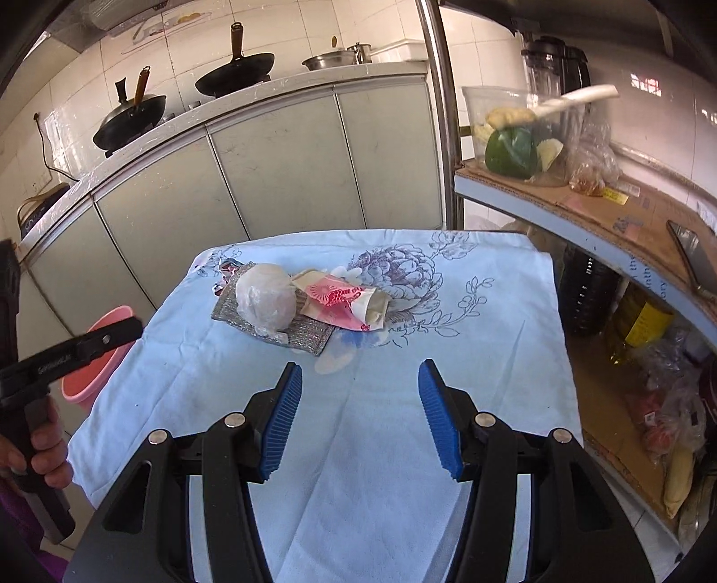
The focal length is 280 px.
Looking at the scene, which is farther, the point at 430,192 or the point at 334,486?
the point at 430,192

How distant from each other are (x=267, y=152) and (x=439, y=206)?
2.445 ft

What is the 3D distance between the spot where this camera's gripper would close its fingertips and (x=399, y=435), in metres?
0.079

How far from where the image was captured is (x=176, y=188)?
0.600m

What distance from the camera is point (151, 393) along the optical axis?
9.16 inches

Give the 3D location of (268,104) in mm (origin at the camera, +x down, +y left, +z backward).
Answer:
(-537, 255, -606)

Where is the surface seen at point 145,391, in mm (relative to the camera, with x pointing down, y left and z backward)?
(112, 250, -236)

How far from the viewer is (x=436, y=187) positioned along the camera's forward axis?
1049 millimetres

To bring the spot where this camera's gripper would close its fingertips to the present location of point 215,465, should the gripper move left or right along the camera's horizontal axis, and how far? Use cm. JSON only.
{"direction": "left", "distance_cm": 3.9}

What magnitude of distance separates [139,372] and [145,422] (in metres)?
0.088

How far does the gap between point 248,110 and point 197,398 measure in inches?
28.58

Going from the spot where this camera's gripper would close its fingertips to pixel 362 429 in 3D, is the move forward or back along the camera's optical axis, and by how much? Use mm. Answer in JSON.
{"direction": "forward", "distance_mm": 53}

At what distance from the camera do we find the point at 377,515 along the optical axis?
0.430 ft

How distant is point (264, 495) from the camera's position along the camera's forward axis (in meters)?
0.149

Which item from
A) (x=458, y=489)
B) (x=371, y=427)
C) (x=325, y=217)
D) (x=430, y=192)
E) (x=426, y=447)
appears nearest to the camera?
(x=458, y=489)

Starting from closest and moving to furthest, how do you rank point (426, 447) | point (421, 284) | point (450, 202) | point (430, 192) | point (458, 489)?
point (458, 489) → point (426, 447) → point (421, 284) → point (450, 202) → point (430, 192)

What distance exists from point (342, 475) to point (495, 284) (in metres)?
0.220

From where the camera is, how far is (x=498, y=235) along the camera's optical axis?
29.6 centimetres

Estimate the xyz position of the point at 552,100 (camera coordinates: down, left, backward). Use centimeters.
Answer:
(-32.0, -31.6, -28.1)

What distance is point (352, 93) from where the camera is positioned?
2.279 feet

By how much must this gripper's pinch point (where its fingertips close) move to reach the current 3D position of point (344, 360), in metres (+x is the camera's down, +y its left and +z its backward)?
(0.019, 0.014, -0.104)

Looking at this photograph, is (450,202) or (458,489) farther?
(450,202)

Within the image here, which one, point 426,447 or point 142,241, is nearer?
point 426,447

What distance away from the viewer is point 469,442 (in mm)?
66

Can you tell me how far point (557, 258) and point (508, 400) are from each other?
0.581 m

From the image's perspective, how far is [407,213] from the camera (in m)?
1.048

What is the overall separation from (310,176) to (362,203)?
218 mm
